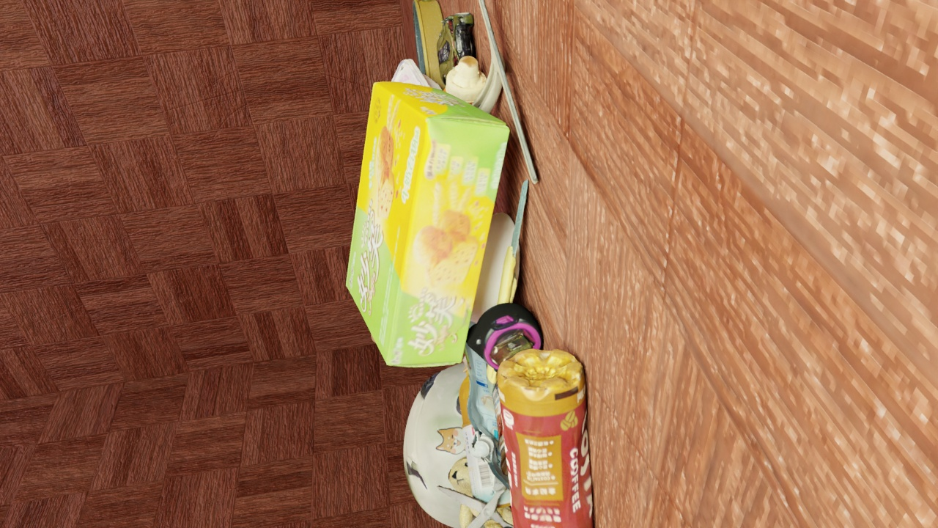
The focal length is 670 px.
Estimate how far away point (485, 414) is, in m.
0.726
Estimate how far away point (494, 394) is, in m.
0.656
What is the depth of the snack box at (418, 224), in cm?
58.5
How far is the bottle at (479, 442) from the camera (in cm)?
84.8
